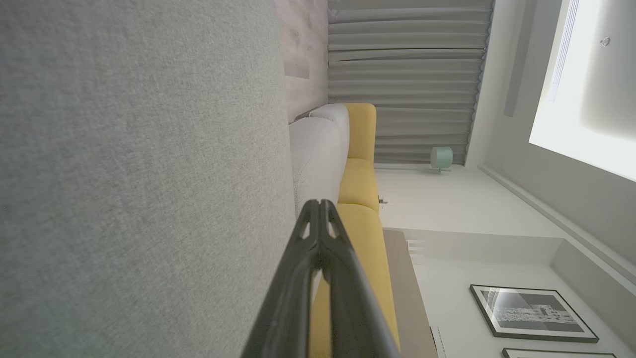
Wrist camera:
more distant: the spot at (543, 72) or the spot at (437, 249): the spot at (543, 72)
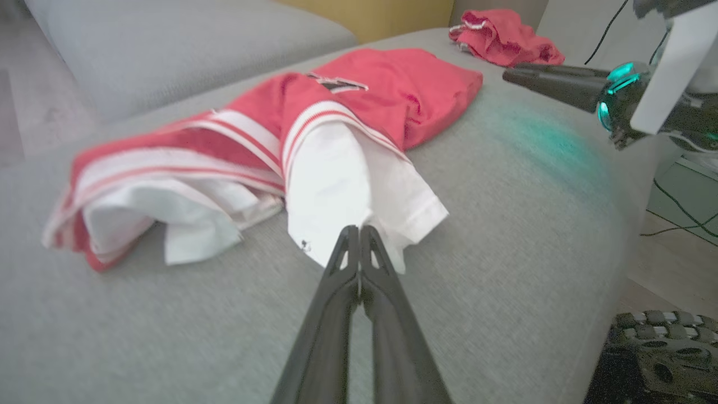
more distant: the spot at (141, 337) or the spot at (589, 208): the spot at (589, 208)
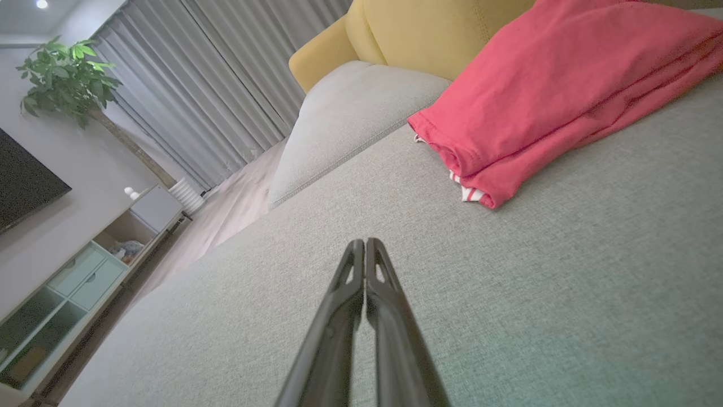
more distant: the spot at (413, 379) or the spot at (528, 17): the spot at (528, 17)
